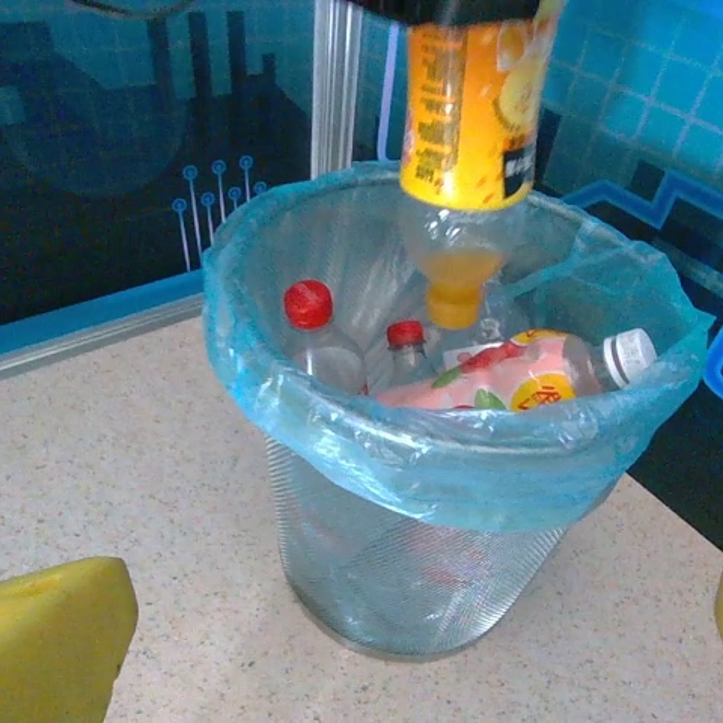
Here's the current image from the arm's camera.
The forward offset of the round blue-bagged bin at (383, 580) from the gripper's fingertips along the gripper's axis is 199 mm.
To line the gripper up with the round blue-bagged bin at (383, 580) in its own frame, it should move 22 mm to the left and 205 mm down.
